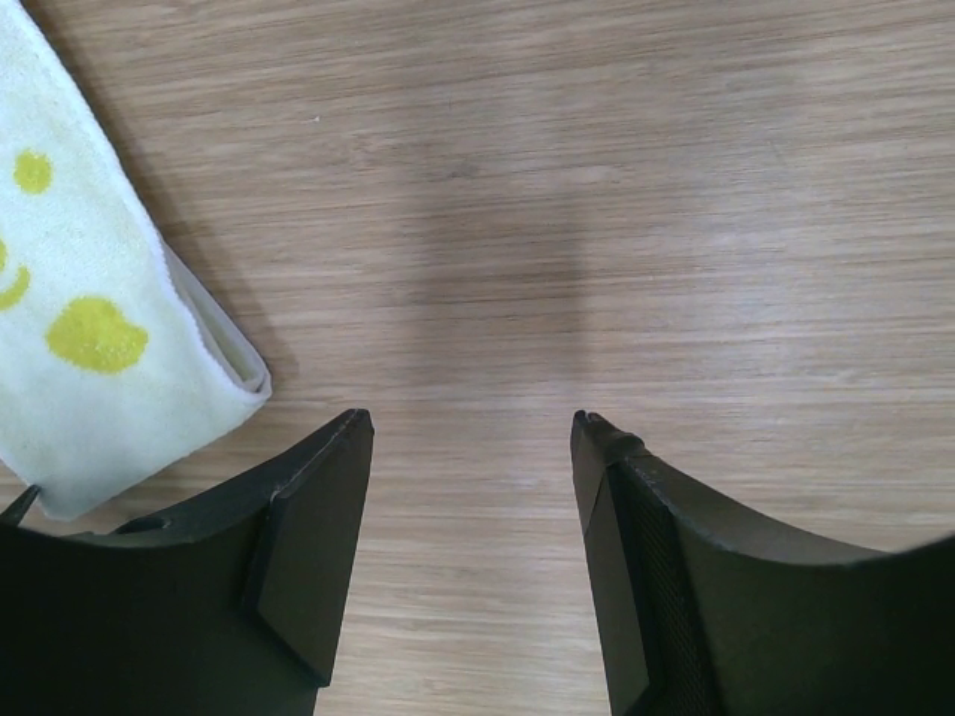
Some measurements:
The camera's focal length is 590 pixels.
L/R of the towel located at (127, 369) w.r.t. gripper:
left
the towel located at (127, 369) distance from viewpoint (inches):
8.4
